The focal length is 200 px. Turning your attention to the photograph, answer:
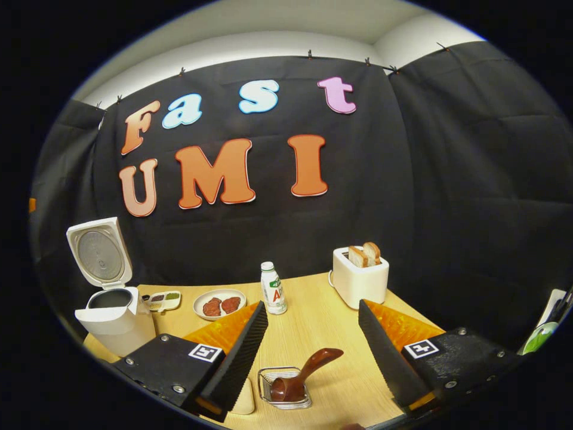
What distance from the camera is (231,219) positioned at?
0.81 m

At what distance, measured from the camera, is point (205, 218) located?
80.2 centimetres

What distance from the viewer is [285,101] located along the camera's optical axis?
72.5 centimetres

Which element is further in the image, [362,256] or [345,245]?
[345,245]

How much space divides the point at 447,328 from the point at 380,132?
117.8 cm

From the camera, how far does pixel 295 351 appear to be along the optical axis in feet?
1.08

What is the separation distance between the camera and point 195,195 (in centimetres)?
77.8

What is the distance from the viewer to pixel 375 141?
0.77m

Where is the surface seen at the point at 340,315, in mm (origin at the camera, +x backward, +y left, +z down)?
(-446, -143, 318)

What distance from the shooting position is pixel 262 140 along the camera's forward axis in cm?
75.6

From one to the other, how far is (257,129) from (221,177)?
0.922 feet

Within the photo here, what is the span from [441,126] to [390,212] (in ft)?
1.83

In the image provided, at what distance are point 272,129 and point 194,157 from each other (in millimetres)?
372

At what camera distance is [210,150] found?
748mm

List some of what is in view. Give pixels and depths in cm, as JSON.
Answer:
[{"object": "white toaster", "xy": [360, 280], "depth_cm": 42.4}, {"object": "small tray", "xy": [164, 300], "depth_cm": 57.7}, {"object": "round plate", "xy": [219, 304], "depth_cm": 56.7}, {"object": "small white bottle", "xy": [272, 289], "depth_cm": 47.6}, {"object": "light wooden tabletop", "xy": [319, 334], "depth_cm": 37.9}]

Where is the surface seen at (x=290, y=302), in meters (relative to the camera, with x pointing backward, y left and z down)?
(-0.558, -0.008, 0.323)

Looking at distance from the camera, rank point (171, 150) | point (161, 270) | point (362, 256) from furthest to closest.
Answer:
point (161, 270) → point (171, 150) → point (362, 256)

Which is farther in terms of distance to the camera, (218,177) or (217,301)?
(218,177)
